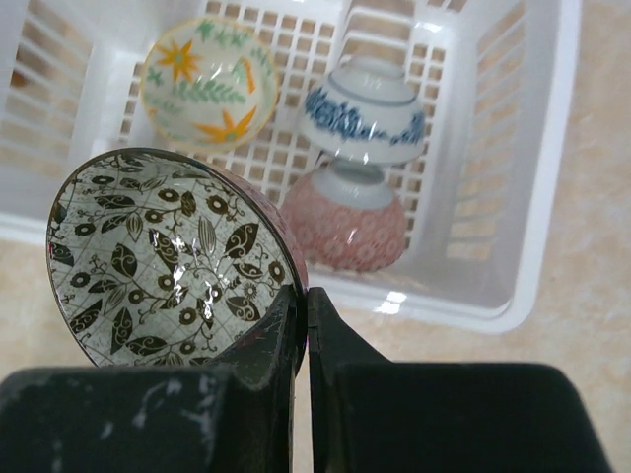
(1) The point at x=4, y=248 from the point at x=64, y=238, distance? Report lengths in inches. Number only.
Solution: 12.3
(2) The floral yellow-and-green bowl further away than the point at x=309, y=182? Reply YES or NO. (Use 'NOT_FOUND' if it's out of view.)
Solution: YES.
(3) Give the pixel coordinates of the dark grey-and-white patterned bowl. (Use 'NOT_FOUND' if it's out of view.)
Solution: x=168, y=261
